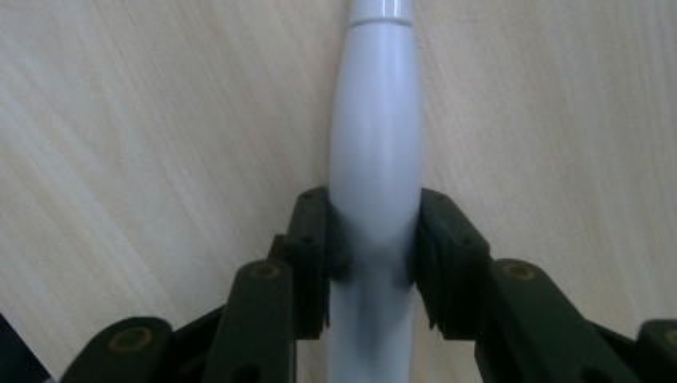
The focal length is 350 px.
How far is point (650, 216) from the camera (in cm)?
12.1
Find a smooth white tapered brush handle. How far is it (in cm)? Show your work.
Pixel: (374, 168)
Opposite edges: (329, 191), (419, 191)
Span in the image = 419 − 329 = 90 px
True span ≈ 2.2 cm
Distance = focal length × true span / span in the image = 350 × 2.2 / 90 = 8.6 cm
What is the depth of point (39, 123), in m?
0.103
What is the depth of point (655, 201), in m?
0.120
